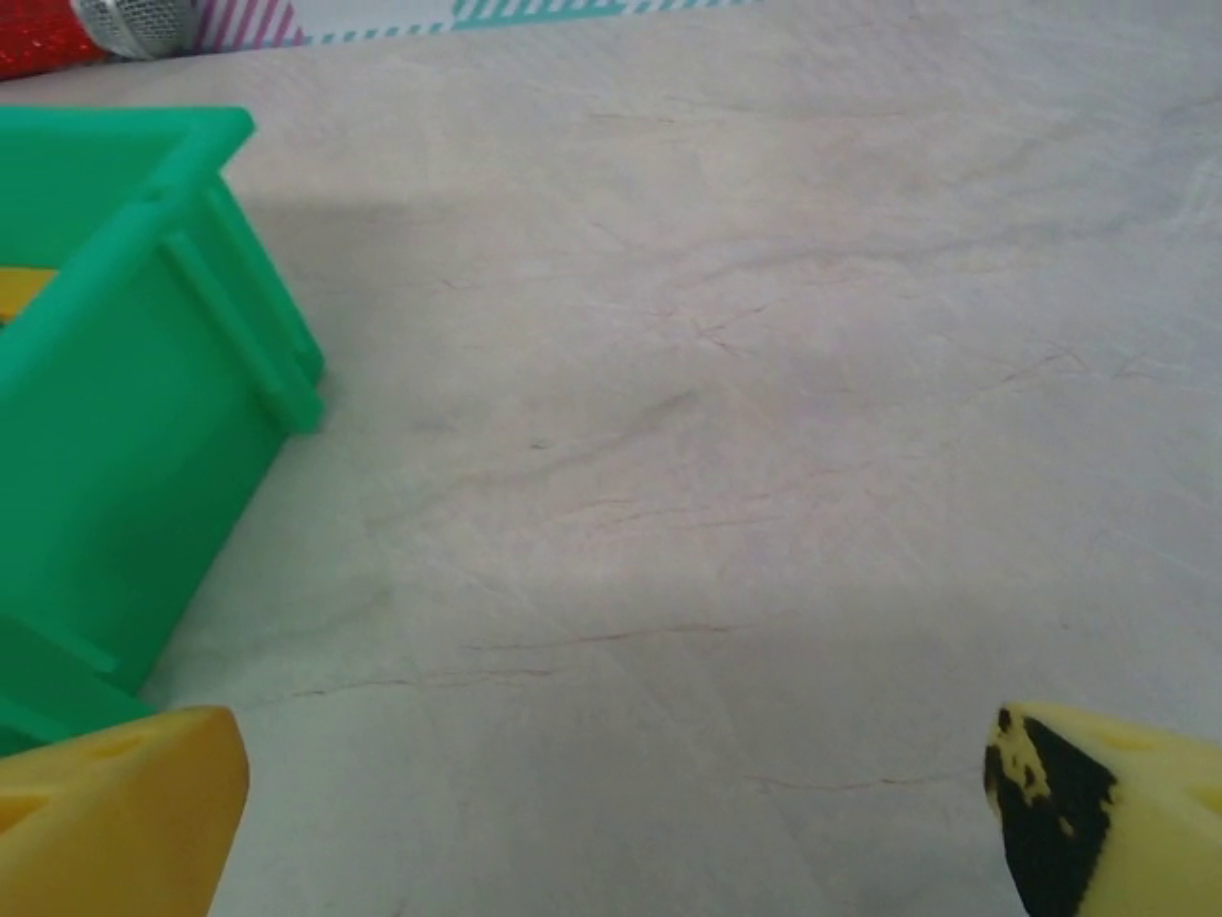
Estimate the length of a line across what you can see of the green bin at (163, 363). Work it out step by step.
Real span ≈ 12.8 cm
Opposite edges: (161, 109), (161, 648)
Span in the image = 648 − 109 = 539 px
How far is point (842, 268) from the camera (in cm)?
23.1
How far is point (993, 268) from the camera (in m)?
0.22
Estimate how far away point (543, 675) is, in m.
0.16
